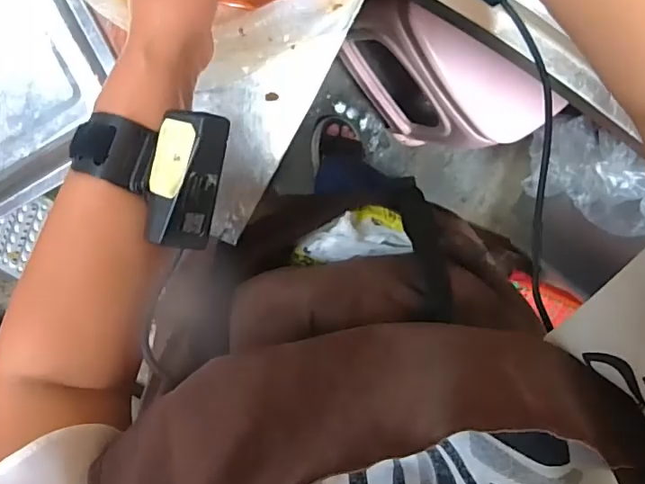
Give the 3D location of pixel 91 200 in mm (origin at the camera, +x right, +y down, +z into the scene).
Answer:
(-120, -20, 273)

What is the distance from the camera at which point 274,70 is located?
43.2cm

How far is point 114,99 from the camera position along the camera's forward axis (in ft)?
0.92

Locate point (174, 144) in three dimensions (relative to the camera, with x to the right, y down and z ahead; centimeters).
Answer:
(-7.3, -4.8, 26.5)

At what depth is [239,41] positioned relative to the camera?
371mm

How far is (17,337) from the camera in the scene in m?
0.25

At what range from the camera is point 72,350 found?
25.3cm

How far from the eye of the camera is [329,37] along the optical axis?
0.42 meters

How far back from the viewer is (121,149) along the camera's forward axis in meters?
0.28

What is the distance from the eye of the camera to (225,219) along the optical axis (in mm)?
471

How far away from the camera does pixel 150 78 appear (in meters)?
0.28
